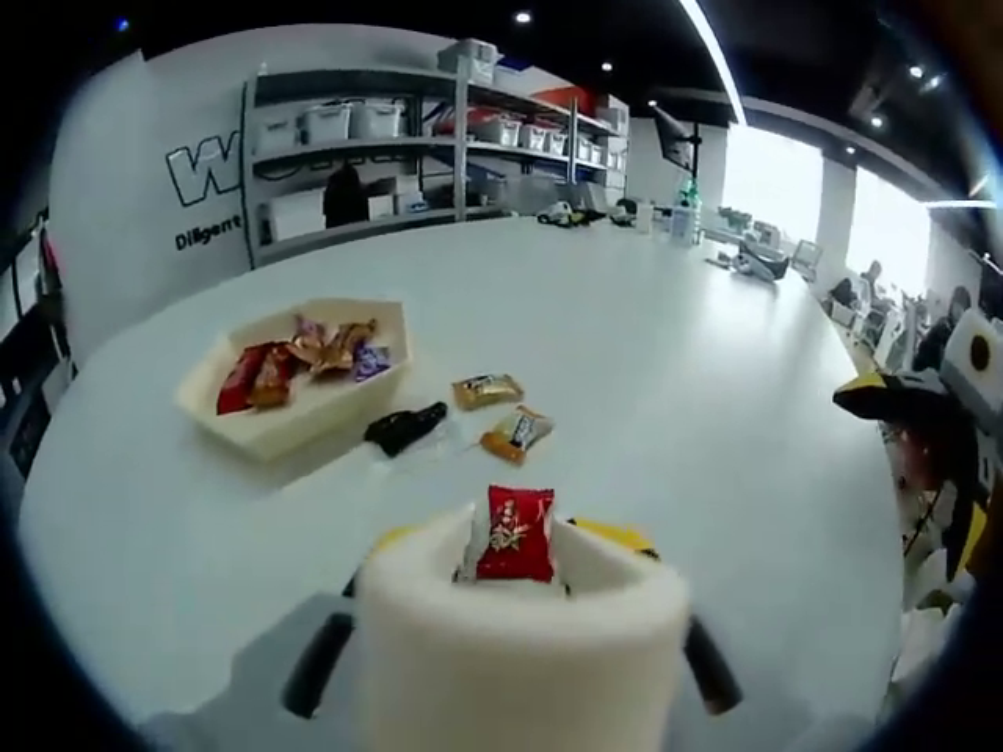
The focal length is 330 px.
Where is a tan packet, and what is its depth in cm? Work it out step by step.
Position in the image: (488, 387)
Edge pixels: (453, 397), (519, 384)
Apparent size = √((519 − 453)² + (397 − 384)²) = 67 px
Real size ≈ 4.5 cm
Distance = focal length × real size ÷ apparent size = 330 × 4.5 ÷ 67 = 22.2 cm
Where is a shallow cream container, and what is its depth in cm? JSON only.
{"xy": [298, 379], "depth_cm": 21.9}
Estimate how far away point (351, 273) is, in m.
0.512
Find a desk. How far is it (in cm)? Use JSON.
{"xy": [674, 361], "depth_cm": 27.3}
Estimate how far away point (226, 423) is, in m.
0.170
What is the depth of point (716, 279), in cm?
58.2
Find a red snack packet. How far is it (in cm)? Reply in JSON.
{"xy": [514, 531], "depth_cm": 13.8}
